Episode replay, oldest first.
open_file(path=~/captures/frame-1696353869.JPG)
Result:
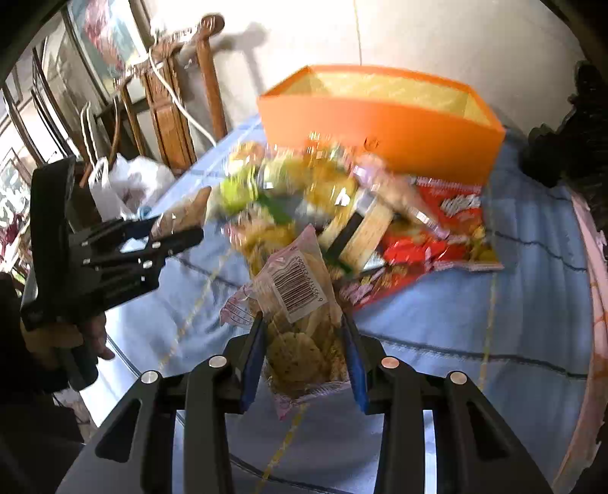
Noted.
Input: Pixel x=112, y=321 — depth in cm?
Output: Approximately 24.9 cm
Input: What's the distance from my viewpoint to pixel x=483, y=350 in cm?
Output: Approximately 16.7 cm
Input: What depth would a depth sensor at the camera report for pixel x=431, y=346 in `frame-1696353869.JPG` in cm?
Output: Approximately 18.4 cm
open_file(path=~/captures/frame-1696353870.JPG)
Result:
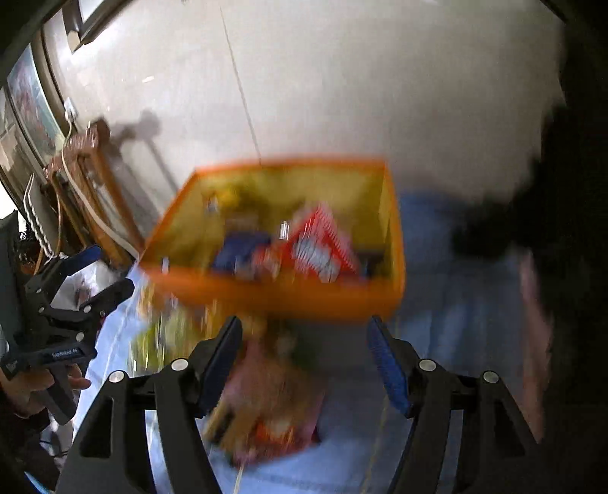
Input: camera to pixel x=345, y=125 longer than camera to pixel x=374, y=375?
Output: Yep
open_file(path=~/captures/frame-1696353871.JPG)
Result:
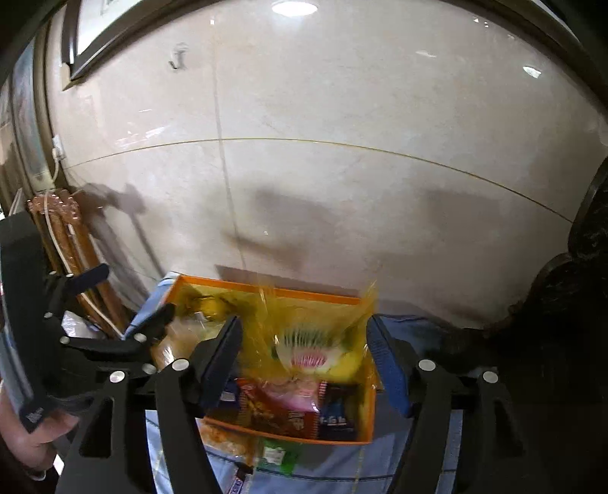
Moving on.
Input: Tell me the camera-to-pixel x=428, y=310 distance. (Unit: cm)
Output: Approximately 38.1 cm
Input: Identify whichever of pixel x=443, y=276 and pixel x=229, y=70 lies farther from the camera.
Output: Pixel x=443, y=276
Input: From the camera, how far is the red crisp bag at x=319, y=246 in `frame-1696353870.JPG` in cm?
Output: Approximately 27.1 cm
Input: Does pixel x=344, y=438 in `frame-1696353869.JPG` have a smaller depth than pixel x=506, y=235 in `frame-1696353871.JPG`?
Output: Yep
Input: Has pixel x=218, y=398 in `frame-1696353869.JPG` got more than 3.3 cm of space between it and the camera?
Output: Yep
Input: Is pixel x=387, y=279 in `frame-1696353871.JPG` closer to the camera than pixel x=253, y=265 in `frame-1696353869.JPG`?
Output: Nope
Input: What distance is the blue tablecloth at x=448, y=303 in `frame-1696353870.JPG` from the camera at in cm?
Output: Approximately 29.5 cm
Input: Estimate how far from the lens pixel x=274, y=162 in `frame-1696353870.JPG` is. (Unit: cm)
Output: Approximately 35.1 cm
